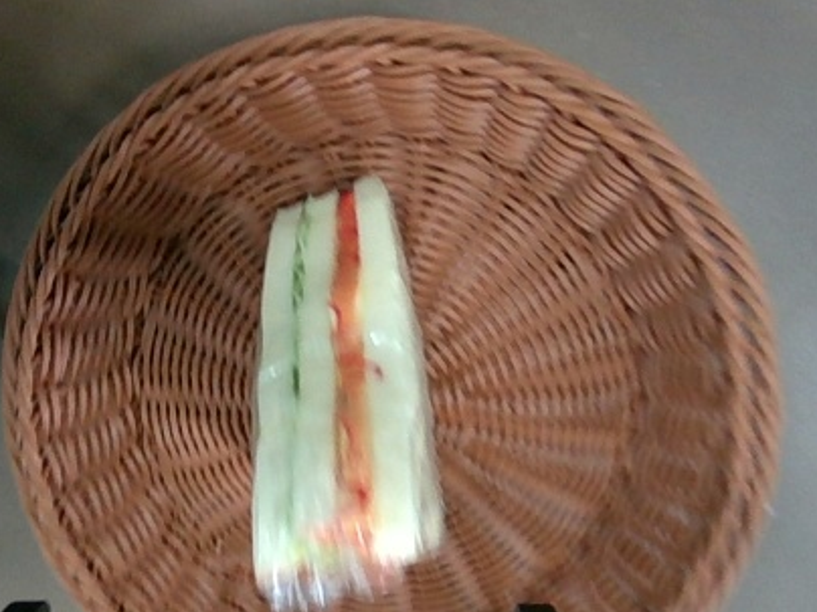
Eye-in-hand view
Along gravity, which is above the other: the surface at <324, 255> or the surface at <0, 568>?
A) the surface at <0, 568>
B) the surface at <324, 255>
B) the surface at <324, 255>
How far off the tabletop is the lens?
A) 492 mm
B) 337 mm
B) 337 mm
